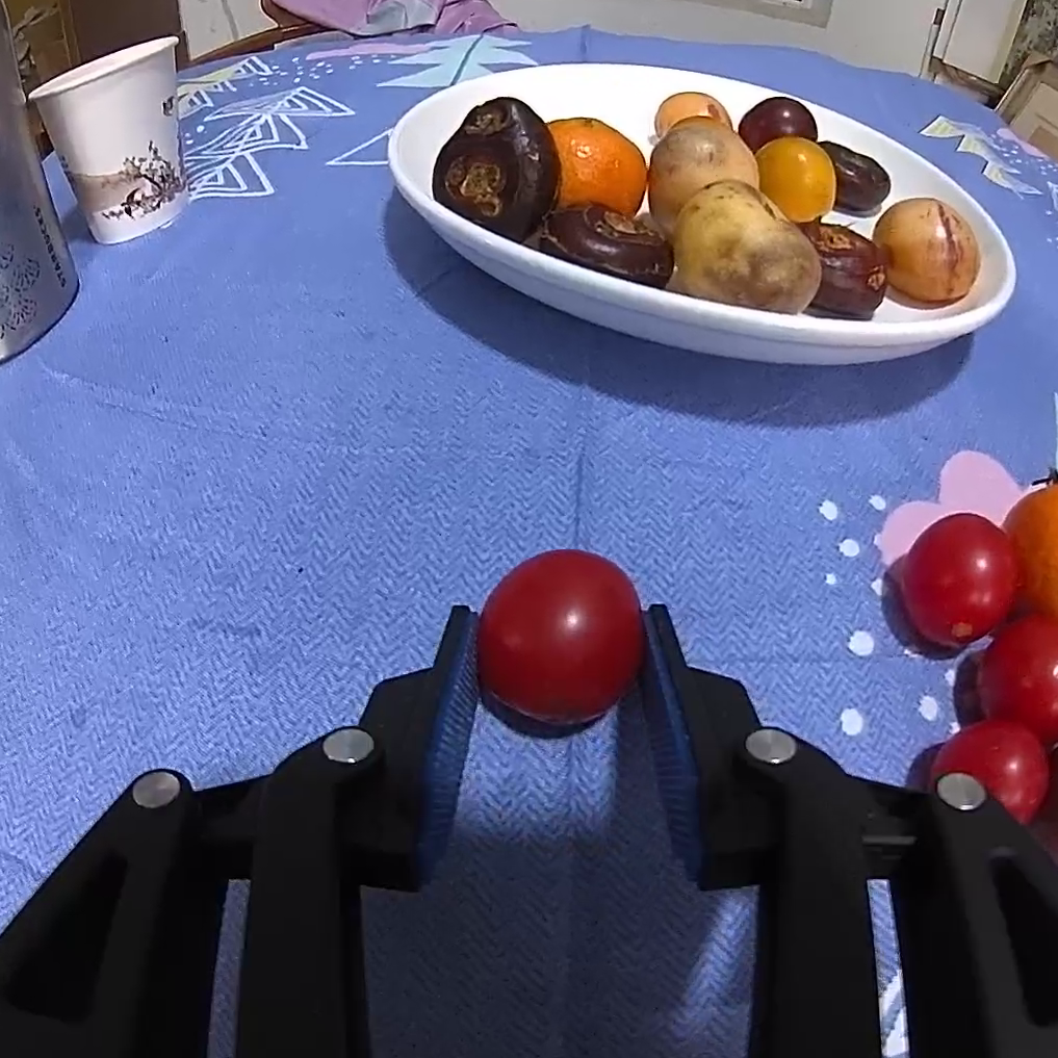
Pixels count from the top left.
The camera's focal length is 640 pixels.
### Does the paper cup fail to be farther from the lens than the red tomato @ (560,636)?
no

### In a horizontally mirrored copy of this shot, the paper cup sits on which side of the red tomato @ (560,636), left or right?
right

### Suppose this photo were printed on window glass so it reads correctly from indoors. Seen from indoors, is the paper cup to the left or right of the red tomato @ (560,636)?
left

